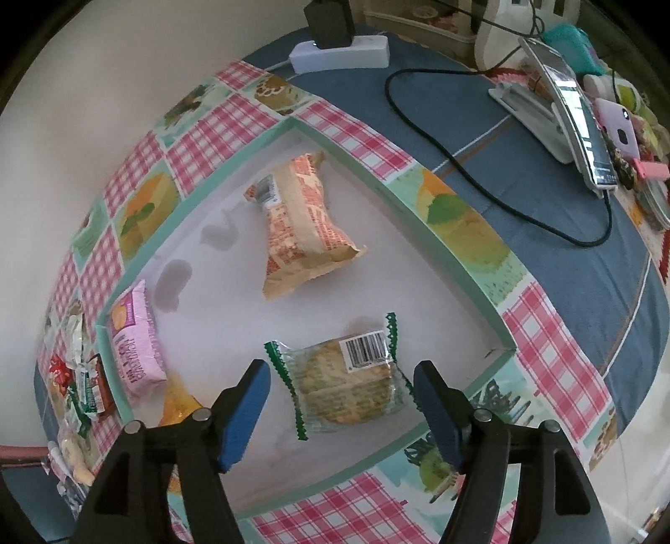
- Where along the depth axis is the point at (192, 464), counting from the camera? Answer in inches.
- It's roughly 1.9 in from the lens.
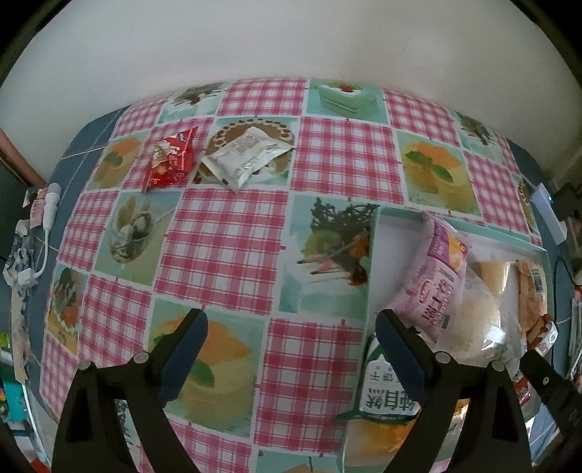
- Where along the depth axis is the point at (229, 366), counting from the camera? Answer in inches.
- It's roughly 6.5 in from the lens.
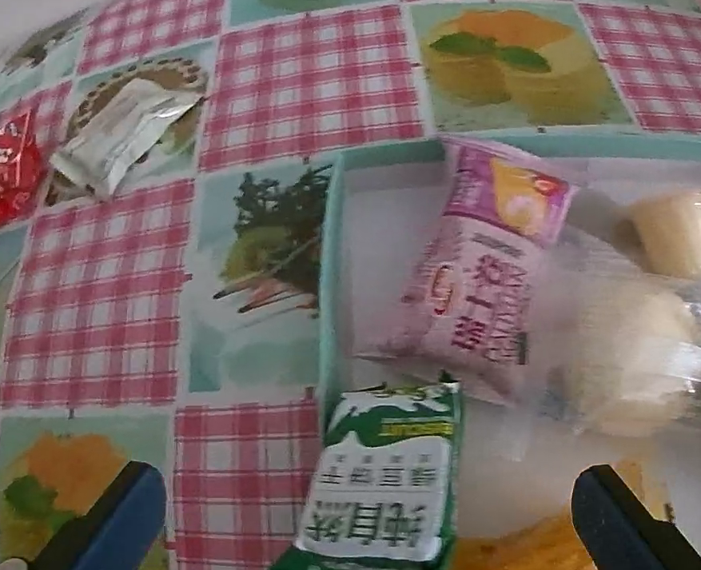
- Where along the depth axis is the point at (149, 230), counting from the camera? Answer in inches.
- It's roughly 9.6 in from the lens.
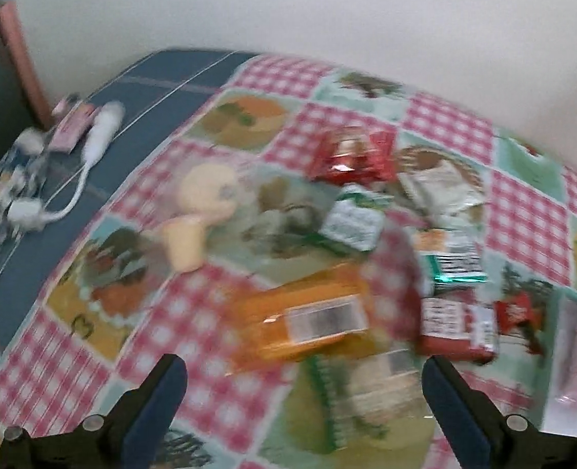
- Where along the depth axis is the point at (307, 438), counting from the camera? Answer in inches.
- It's roughly 7.0 in from the lens.
